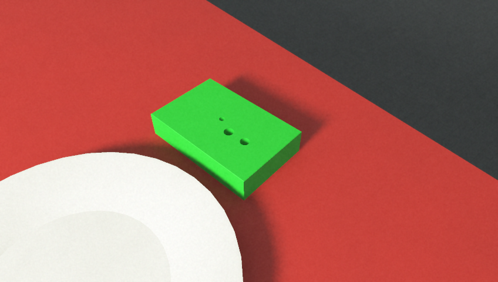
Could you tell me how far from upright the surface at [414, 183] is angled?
90°
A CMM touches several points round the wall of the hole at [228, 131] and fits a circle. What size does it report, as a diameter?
0.9 cm
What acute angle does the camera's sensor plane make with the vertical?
46°
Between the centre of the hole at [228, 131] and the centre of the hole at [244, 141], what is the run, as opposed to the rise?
1.8 cm
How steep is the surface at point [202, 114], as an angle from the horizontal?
0°
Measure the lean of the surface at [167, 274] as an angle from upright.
89°
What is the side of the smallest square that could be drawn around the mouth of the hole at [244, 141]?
0.8 cm
